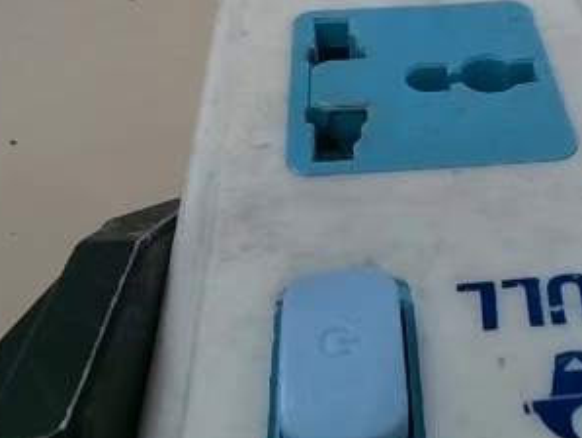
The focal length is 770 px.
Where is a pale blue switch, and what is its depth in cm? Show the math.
Position in the image: (344, 413)
Edge pixels: (276, 376), (407, 366)
Span in the image = √((407 − 276)² + (376 − 366)²) = 131 px
Physical span ≈ 1.1 cm
Distance = focal length × physical span / span in the image = 770 × 1.1 / 131 = 6.5 cm
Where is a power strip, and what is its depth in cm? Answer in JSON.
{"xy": [457, 331], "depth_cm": 6.9}
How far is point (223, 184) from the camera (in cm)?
8.1
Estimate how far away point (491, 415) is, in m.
0.064
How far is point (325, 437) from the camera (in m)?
0.062
